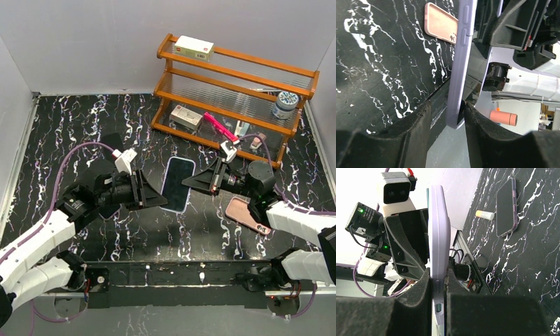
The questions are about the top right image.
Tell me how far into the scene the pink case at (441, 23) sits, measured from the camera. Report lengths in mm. 409
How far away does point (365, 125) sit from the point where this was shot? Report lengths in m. 0.261
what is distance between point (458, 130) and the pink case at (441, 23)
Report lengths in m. 0.359
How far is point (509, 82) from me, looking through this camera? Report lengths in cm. 44.6
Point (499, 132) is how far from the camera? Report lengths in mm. 71
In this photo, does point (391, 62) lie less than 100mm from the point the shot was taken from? No.
